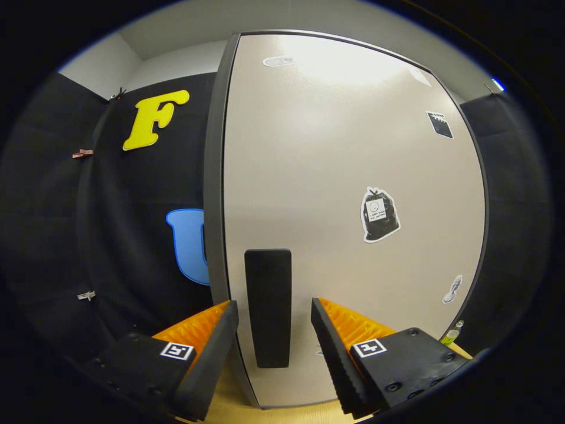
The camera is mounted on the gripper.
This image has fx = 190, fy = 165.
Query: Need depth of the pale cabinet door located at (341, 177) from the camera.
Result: 161 millimeters
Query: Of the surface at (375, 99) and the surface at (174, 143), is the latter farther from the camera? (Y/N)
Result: Y
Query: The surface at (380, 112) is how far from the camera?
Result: 164 millimeters
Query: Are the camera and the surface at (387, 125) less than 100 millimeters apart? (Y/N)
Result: N
